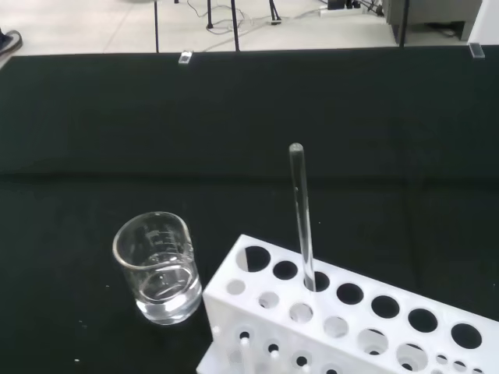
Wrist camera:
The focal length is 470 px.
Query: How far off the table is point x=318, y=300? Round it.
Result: 9 centimeters
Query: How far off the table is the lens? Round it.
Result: 42 centimeters
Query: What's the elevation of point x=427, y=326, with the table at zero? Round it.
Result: 7 centimeters
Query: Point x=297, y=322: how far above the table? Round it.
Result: 7 centimeters
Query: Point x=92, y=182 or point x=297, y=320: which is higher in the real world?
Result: Point x=297, y=320
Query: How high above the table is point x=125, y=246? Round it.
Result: 8 centimeters
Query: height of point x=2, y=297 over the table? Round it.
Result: 0 centimeters
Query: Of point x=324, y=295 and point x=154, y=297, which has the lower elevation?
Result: Point x=154, y=297
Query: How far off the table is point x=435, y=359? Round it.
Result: 9 centimeters
